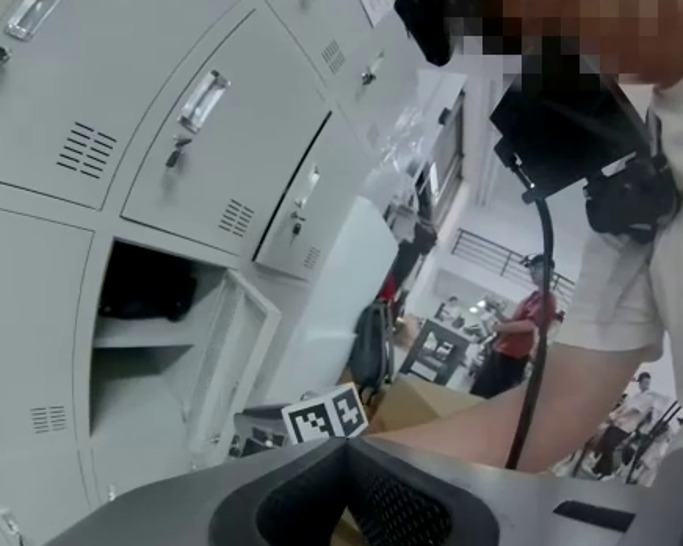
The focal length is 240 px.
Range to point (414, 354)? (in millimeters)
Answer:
About 1774 millimeters.
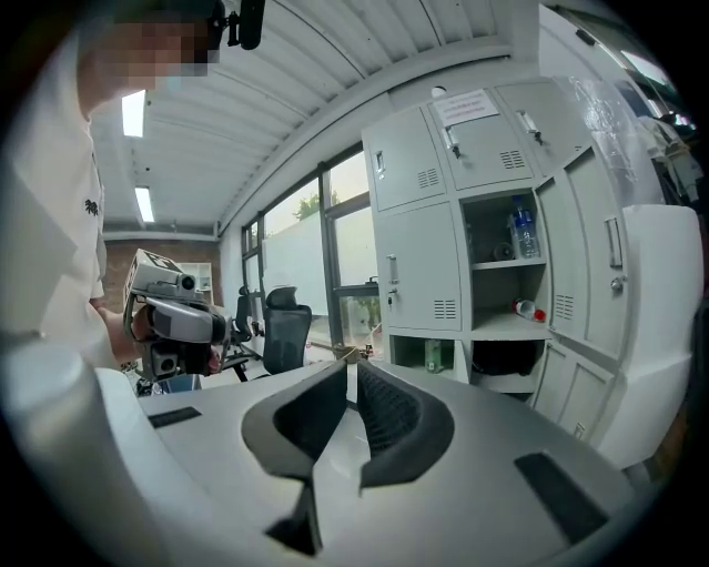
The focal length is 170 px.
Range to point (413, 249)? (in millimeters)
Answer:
About 561 millimeters.
